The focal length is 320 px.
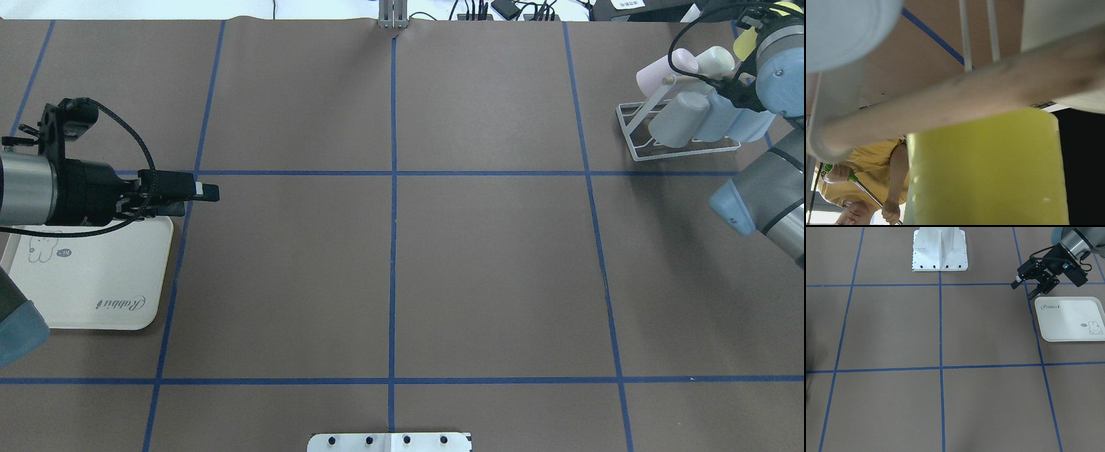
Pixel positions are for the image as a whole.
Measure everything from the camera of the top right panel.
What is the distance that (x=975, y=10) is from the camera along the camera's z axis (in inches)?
12.54

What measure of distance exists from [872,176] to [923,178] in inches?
61.61

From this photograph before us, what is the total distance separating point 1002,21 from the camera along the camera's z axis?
33.5cm

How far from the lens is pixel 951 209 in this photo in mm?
122

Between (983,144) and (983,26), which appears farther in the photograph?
(983,26)

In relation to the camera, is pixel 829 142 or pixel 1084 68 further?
pixel 829 142

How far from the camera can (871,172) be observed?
64.14 inches

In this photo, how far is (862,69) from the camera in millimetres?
153

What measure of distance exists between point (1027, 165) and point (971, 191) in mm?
24

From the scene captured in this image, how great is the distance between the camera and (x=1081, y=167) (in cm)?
45.0

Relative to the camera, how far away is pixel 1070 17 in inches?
4.97

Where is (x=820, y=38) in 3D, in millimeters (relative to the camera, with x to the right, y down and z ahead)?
(-34, -18, 81)

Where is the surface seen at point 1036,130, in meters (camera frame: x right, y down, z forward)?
(0.033, 0.007, 0.131)

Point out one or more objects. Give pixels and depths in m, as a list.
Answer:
- IKEA cup [987,193]: 0.118 m
- person [871,162]: 1.612 m

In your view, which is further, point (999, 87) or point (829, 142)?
point (829, 142)

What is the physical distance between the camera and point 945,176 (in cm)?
12.4
